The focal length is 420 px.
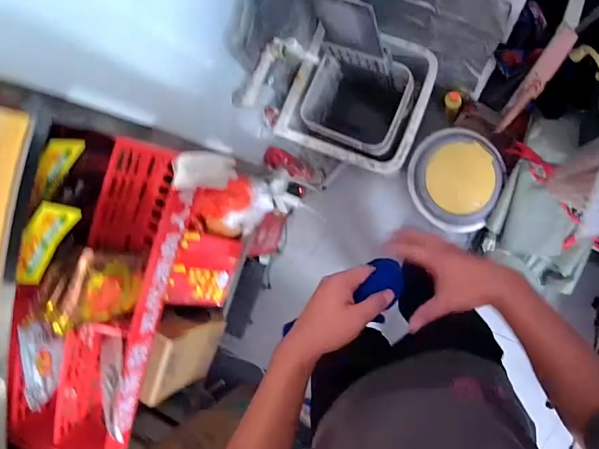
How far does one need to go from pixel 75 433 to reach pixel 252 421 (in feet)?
1.968

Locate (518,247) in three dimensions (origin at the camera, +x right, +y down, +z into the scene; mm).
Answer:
(584, 50, 1012)

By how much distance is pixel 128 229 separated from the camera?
75.6 cm

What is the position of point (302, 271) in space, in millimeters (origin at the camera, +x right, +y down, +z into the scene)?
(12, 167, 1493)

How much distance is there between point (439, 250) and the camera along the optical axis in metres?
0.525

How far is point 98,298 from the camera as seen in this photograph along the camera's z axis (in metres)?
0.620

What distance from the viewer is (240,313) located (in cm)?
151.7

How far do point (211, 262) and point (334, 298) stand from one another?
2.195 ft

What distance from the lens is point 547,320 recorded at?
0.421 m

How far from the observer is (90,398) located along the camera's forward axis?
2.589 ft

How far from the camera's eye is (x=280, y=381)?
43.4cm

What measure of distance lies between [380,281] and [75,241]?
0.513 m

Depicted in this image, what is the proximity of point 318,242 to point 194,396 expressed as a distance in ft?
2.227

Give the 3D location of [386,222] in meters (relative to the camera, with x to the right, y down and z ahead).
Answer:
(0.308, -0.009, 1.461)

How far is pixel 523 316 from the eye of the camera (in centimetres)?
43.7

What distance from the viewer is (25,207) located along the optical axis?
0.407 meters

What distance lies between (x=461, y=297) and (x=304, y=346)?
0.198 metres

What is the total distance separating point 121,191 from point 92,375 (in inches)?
15.96
